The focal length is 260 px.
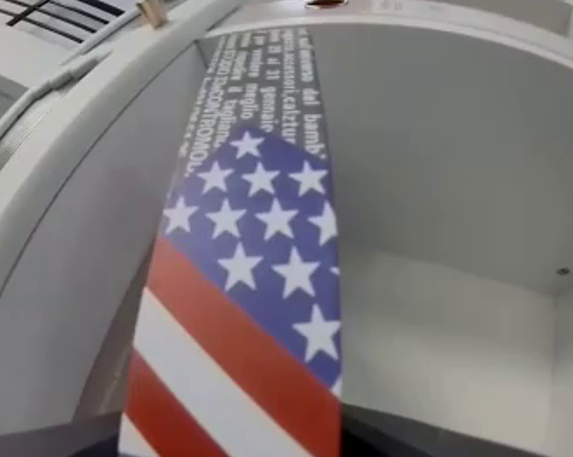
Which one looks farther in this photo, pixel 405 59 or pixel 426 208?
pixel 426 208

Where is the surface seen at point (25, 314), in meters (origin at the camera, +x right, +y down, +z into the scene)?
(-0.115, 0.033, 0.078)

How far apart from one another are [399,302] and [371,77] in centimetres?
22.6

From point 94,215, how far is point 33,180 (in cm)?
3.6

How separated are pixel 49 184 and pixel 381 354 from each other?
30.5 centimetres

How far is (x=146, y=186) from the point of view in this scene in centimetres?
14.6

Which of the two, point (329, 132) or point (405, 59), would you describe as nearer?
point (405, 59)

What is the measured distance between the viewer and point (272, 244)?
63 mm

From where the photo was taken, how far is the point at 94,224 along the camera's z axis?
0.114m

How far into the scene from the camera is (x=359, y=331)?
26.9 centimetres

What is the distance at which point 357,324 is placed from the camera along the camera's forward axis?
273 millimetres

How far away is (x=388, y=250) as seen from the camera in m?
0.306

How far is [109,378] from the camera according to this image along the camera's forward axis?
0.110 meters

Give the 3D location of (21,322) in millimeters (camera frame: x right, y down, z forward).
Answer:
(-117, 37, 76)

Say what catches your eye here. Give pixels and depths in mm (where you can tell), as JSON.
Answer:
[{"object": "shelf", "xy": [506, 270]}, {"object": "book", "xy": [243, 303], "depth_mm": 55}]

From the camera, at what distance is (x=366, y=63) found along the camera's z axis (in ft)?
0.496

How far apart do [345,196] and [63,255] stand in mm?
232

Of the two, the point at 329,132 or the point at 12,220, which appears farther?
the point at 329,132
